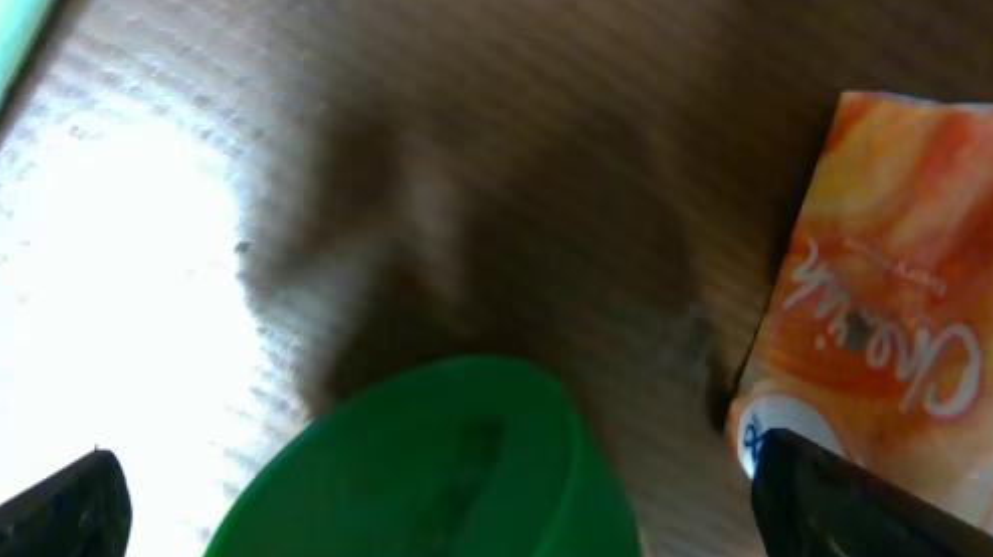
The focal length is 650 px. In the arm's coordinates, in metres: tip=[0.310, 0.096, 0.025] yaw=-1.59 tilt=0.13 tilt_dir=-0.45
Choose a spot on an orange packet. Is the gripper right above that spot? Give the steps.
Orange packet: pixel (911, 364)
Where the gripper would land: (418, 413)
Offset right in the image ~ 0.066 m
Offset up in the image ~ 0.022 m
Image right, in the arm's axes = (cos(yaw), sin(yaw)) = (cos(-1.59), sin(-1.59)) = (-0.019, -1.000)
Image up, in the arm's axes = (-sin(yaw), cos(yaw)) = (1.000, -0.019)
Move = offset right * image right + offset up * image up = 0.066 * (-0.019, -1.000) + 0.022 * (1.000, -0.019) = (0.021, -0.066) m
New position = tip + move = (0.310, 0.096) + (0.021, -0.066) = (0.331, 0.030) m
Length of the move = sqrt(0.021**2 + (-0.066)**2) = 0.069 m
Lined up (within 0.02 m)? 0.069 >= 0.02, so no
